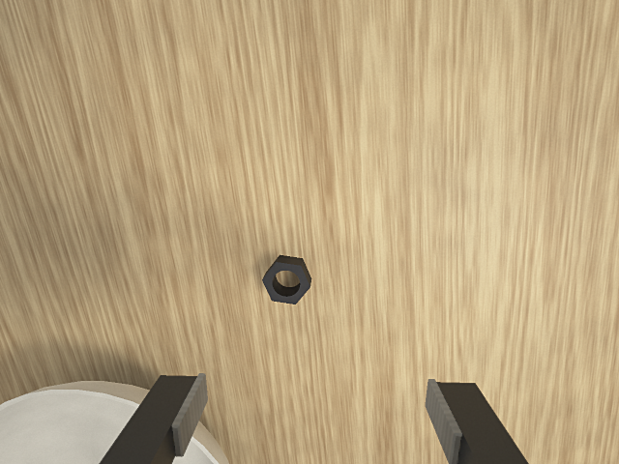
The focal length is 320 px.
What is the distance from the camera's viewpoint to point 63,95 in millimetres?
185

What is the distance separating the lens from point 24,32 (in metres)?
0.18

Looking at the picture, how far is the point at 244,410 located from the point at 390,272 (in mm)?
148

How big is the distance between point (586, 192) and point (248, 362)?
0.767ft

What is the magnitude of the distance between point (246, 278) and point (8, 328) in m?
0.18

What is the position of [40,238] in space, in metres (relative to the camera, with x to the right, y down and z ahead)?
(-0.177, 0.004, 0.209)

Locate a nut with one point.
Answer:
(284, 291)

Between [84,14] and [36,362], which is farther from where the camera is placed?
[36,362]

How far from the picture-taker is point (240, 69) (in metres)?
0.18

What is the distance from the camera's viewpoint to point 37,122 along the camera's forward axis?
0.19 meters

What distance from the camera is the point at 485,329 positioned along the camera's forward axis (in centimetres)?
20.5

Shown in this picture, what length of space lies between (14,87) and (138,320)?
15.9 centimetres

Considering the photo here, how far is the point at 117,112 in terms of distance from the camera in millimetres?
186

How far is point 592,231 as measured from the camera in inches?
7.32

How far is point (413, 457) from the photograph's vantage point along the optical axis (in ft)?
0.77

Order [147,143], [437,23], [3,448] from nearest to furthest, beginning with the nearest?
[437,23]
[147,143]
[3,448]

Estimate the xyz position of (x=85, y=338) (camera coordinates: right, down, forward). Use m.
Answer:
(-0.159, 0.076, 0.227)

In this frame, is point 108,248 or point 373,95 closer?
point 373,95
